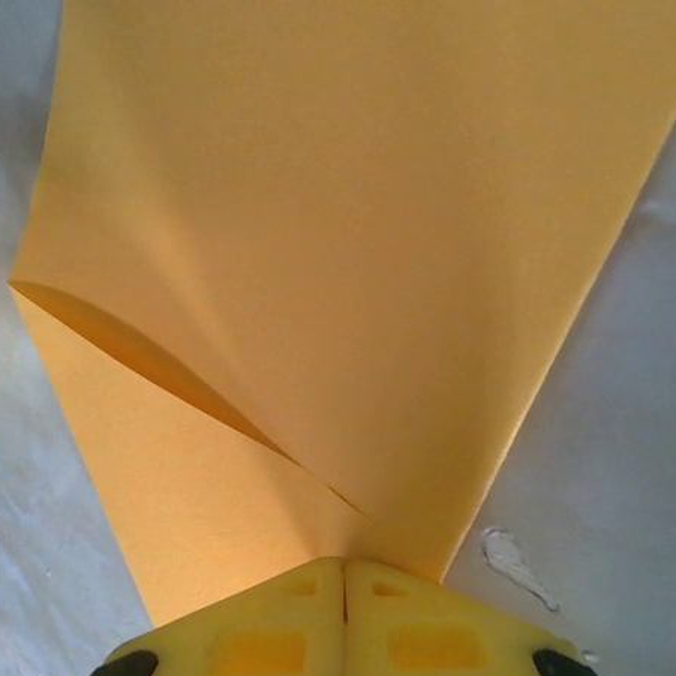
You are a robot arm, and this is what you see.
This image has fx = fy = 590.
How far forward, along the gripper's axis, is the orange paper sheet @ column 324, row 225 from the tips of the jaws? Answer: 0.5 inches from the fingertips.
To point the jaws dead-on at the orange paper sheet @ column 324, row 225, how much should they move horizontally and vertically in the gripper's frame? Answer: Move the gripper 0.1 inches left and 2.1 inches up.
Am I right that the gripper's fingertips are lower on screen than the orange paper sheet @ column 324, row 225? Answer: Yes.
